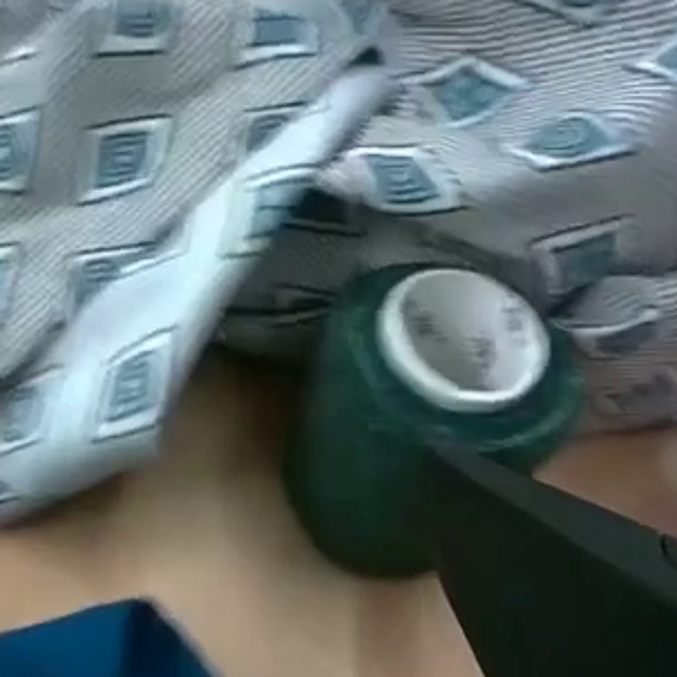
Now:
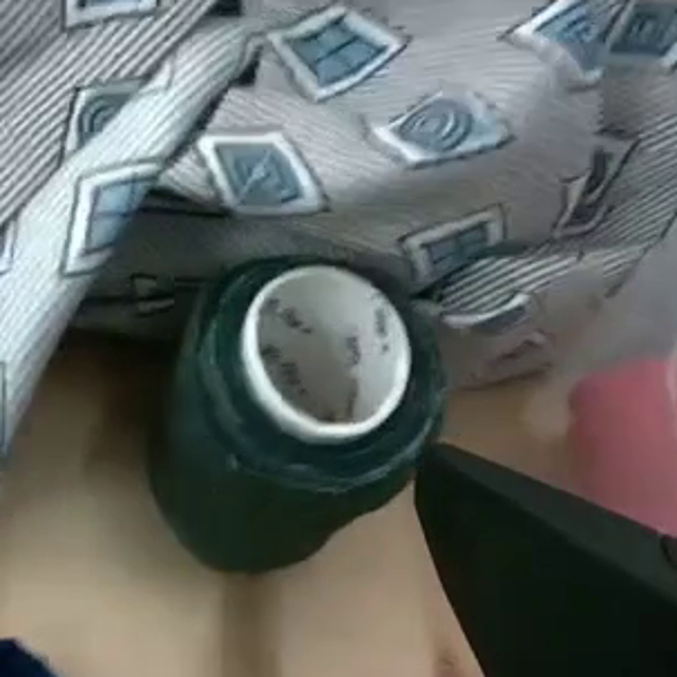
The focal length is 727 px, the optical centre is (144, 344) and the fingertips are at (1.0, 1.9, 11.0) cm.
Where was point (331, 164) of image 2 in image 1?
[468, 169]
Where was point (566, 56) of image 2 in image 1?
out of view
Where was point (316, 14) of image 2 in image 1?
[447, 64]
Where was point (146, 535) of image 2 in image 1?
[282, 536]
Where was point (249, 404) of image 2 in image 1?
[391, 374]
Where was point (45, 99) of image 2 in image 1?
[219, 121]
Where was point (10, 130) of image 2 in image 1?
[187, 145]
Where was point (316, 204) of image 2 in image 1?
[454, 202]
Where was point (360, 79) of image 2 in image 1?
[488, 113]
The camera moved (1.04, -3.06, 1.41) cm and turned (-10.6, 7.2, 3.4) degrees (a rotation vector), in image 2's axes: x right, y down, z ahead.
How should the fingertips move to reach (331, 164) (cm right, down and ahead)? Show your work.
In image 1: (468, 169)
Lens distortion: small
With the camera's turn undone = (468, 169) rotated by (10.6, -7.2, -3.4) degrees = (366, 13)
Shift in y = 13 − 164 = -151 px
Pixels from centre = 13 − 344 = -331 px
Depth = (focal length × move down − pixels from centre × move ahead) / shift = (727 × (-3.06) − (-331) × 1.41) / (-151) = (-2224.62 − (-466.71)) / (-151) = -1757.91 / (-151) = 11.6 cm
Right of the camera = (x − centre x) × depth / focal length = (331 − 144) × 11.6 / 727 = 3.0 cm
Down from the camera = (y − centre y) × depth / focal length = (164 − 344) × 11.6 / 727 = -2.9 cm
From the fingertips = (right, down, depth) − fingertips = (3.0, -2.9, 11.6) − (1.0, 1.9, 11.0) = (2.0, -4.8, 0.6) cm
Would the fingertips close on that exact spot? no
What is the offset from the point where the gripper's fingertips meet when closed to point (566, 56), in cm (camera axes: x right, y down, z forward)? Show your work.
In image 1: out of view, so can't triangulate
Depth by eye ≈ 11.6 cm
Right of the camera = (x − centre x) × depth / focal length = (566 − 144) × 11.6 / 727 = 6.7 cm
Down from the camera = (y − centre y) × depth / focal length = (56 − 344) × 11.6 / 727 = -4.6 cm
From the fingertips = (right, down, depth) − fingertips = (6.7, -4.6, 11.6) − (1.0, 1.9, 11.0) = (5.7, -6.5, 0.6) cm
Would the fingertips close on that exact spot? no
